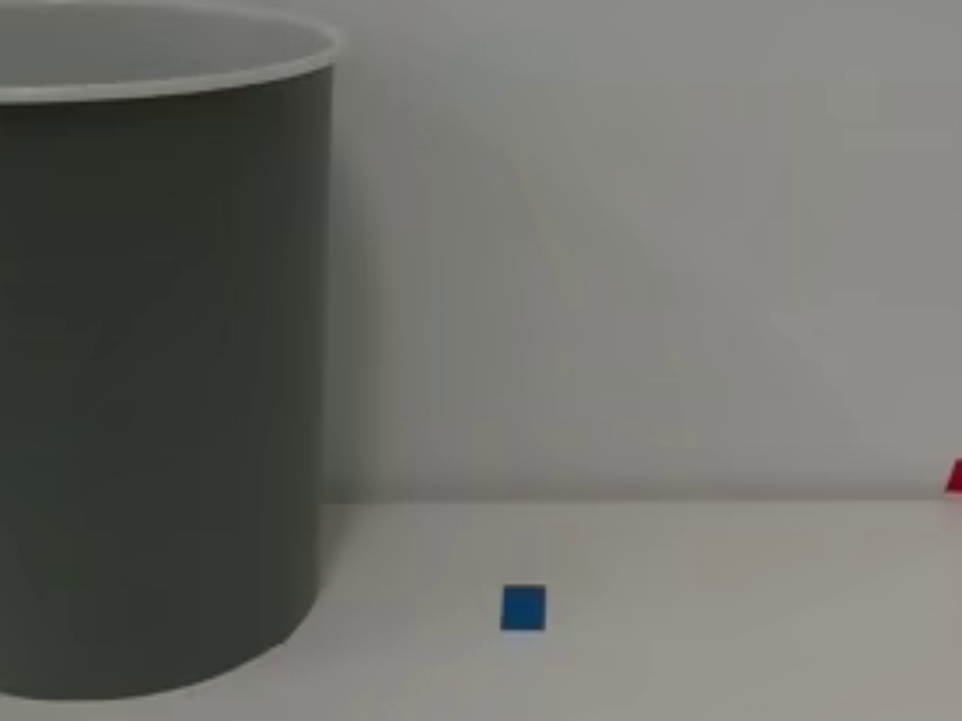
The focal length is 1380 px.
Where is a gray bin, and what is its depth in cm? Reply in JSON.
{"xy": [92, 351], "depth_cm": 45.1}
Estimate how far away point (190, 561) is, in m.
0.51
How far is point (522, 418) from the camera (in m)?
0.68
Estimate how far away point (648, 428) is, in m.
0.69
